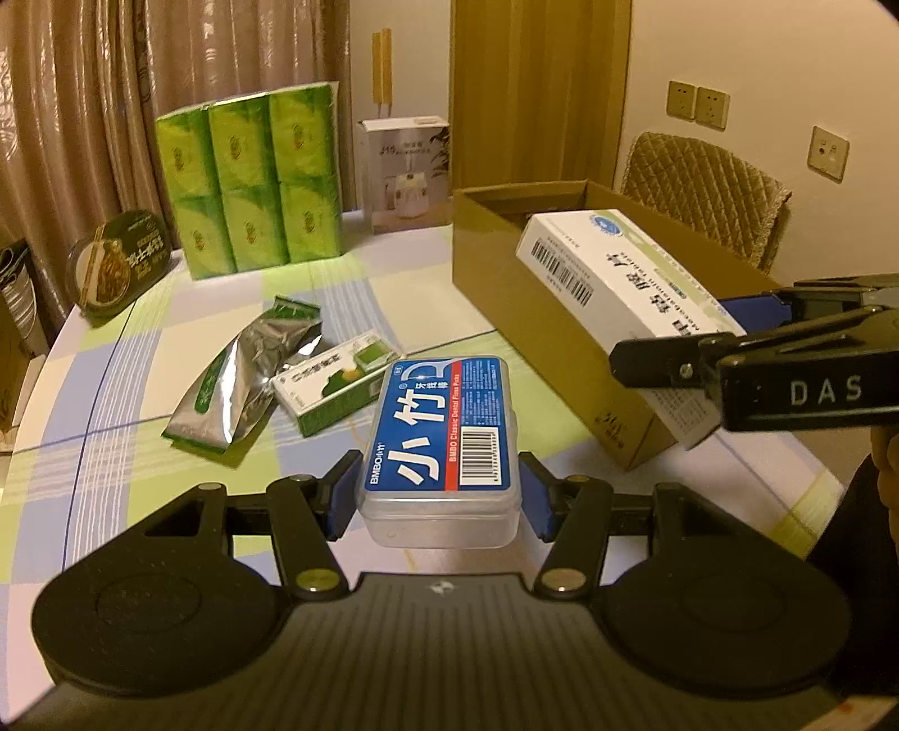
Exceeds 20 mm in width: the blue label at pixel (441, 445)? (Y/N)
Y
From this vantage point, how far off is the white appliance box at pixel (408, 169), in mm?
610 mm.
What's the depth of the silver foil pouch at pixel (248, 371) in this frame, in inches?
Somewhere near 13.4 in.
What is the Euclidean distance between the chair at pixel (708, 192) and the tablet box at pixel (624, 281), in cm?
Around 77.1 cm.
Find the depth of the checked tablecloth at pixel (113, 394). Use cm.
Its depth is about 35.8 cm.
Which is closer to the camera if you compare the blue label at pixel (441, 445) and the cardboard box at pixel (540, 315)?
Should be the blue label.
